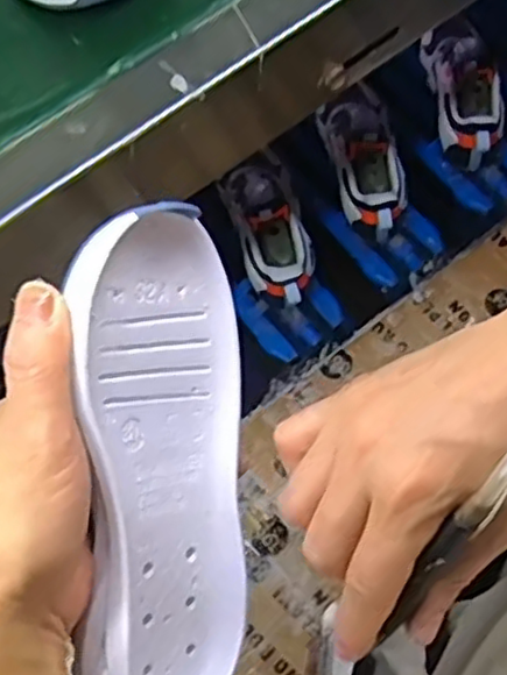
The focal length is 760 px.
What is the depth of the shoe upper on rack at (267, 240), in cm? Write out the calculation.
Opposite edges: (247, 161), (295, 306)
True size ≈ 15.5 cm
Size in pixels = √((295 - 247)² + (306 - 161)²) = 153 px
Distance = focal length · true size / size in pixels = 760 · 15.5 / 153 = 77.0 cm
